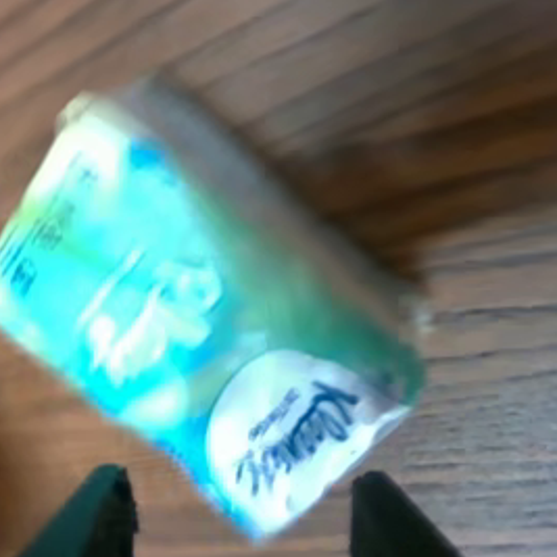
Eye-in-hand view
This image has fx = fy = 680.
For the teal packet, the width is 7 cm.
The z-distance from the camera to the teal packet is 10 cm.
